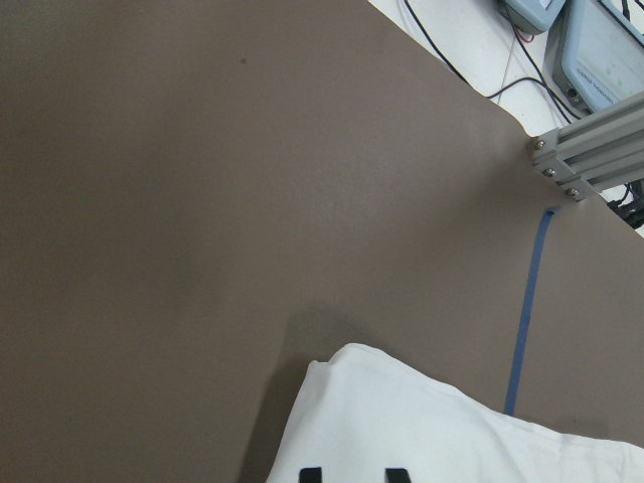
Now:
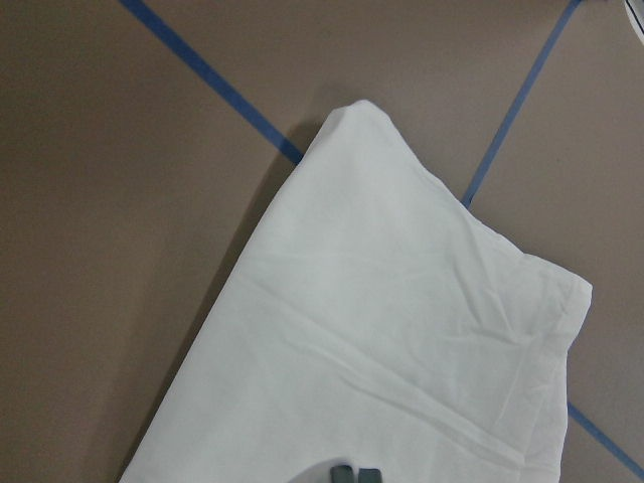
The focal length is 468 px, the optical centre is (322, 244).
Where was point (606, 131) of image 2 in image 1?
[614, 346]
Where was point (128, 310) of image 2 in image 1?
out of view
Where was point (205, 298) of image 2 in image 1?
out of view
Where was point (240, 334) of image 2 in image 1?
out of view
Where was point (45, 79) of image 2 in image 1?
out of view
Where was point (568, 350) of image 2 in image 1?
out of view
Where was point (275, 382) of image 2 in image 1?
out of view
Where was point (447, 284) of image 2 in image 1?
out of view
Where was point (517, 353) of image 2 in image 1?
out of view
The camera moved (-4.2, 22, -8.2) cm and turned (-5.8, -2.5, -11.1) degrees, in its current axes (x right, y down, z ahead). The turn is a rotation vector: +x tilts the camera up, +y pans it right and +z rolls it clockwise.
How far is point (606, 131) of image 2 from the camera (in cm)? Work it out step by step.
In image 1: (614, 346)
Lens distortion: small
With the camera's turn undone = (614, 346) rotated by (5.8, 2.5, 11.1) degrees = (615, 356)
Disparity in y = 356 - 131 = 225 px
Pixels from centre = 356 - 244 = 112 px
Depth = (focal length · move down - pixels from centre · move ahead) / disparity = (468 · 22 - 112 · (-8.2)) / 225 = (10296 - (-918.4)) / 225 = 11214.4 / 225 = 49.8 cm
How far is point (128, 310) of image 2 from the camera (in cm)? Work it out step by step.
In image 1: out of view, so can't triangulate
Depth ≈ 26.8 cm
